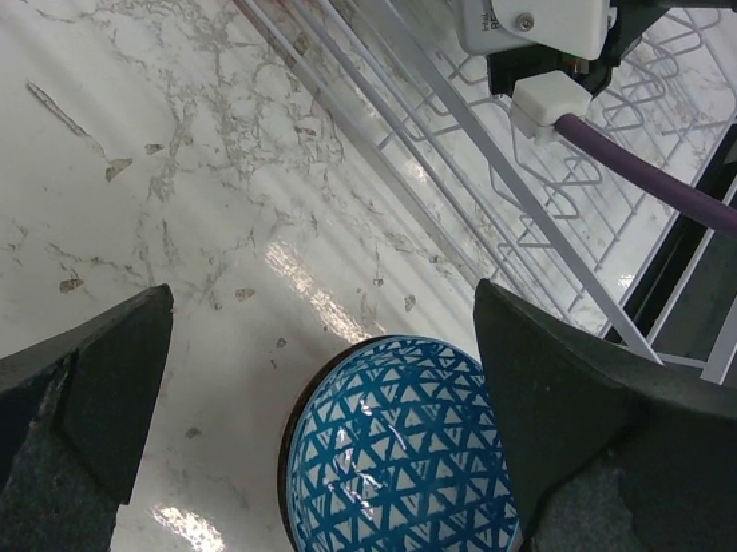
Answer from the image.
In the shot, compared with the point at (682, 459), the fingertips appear higher.
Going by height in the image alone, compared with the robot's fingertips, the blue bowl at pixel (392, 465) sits lower.
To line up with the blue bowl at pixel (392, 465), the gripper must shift right.
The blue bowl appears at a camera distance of 27.4 centimetres.
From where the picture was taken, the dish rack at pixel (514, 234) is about 36.6 centimetres away.
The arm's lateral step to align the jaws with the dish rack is 13.3 centimetres to the right.
